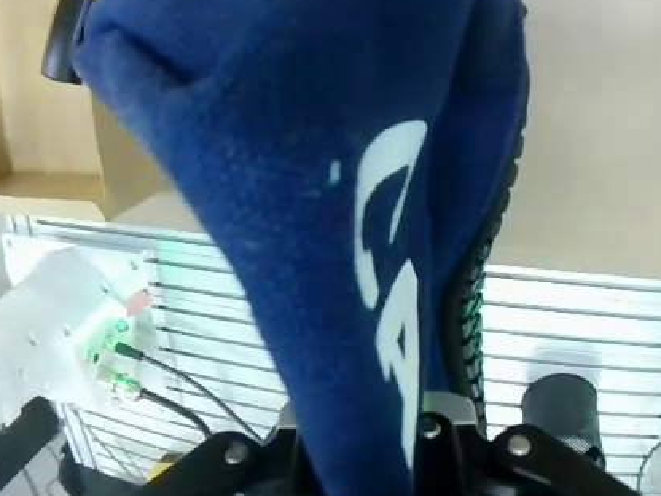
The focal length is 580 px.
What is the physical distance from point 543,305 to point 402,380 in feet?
1.536

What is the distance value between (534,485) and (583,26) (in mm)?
278

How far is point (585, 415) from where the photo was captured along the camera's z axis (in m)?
0.489

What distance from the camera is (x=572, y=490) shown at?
88mm

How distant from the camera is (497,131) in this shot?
0.099 meters

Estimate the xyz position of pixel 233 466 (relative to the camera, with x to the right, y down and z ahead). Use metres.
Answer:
(-0.018, 0.040, 0.099)

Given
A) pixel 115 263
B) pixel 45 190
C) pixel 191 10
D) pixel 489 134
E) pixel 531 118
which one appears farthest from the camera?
pixel 115 263

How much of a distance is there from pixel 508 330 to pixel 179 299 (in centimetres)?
35.5

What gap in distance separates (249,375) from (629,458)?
0.442m

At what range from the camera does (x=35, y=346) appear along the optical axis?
542 mm

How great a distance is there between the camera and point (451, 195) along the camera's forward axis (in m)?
0.104

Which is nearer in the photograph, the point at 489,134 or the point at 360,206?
the point at 360,206

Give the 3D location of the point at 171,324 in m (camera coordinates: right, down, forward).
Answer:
(-0.185, 0.090, 0.645)

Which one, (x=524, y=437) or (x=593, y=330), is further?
(x=593, y=330)

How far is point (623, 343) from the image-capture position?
50.0 centimetres

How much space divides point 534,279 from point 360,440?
0.461 m

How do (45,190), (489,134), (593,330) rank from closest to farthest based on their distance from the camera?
(489,134), (45,190), (593,330)

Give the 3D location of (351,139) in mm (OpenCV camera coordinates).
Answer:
(2, -11, 58)

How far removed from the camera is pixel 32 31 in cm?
38.5

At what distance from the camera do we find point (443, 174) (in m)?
0.102

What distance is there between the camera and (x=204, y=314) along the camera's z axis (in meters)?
0.624

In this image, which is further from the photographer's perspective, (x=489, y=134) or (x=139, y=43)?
(x=489, y=134)
